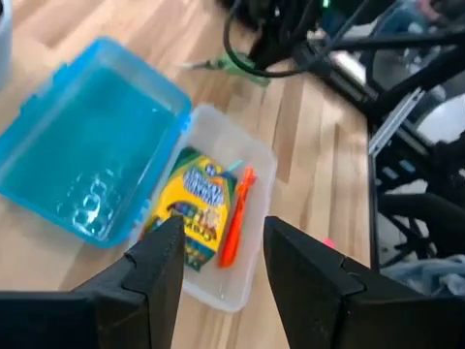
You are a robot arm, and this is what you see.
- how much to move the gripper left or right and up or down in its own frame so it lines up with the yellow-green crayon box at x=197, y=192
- Left 1.5 centimetres; down 7.0 centimetres
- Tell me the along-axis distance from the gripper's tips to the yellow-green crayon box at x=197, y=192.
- 20.4 centimetres
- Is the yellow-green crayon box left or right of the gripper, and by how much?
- Left 1.5 centimetres
